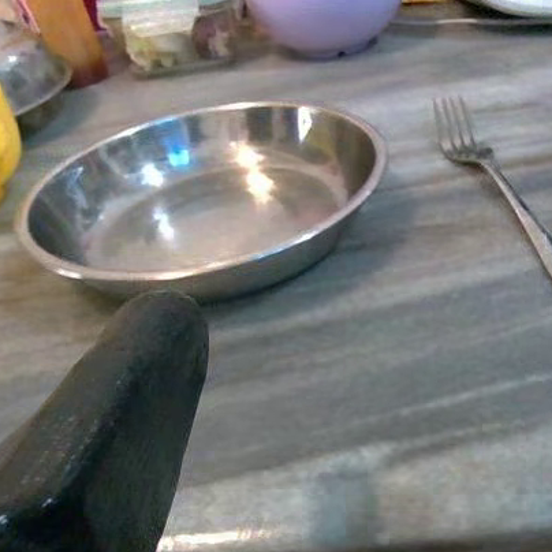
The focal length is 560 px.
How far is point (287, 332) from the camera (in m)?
0.213
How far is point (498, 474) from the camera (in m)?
0.157
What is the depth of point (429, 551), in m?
0.148
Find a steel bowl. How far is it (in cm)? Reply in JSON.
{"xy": [207, 202], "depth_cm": 28.4}
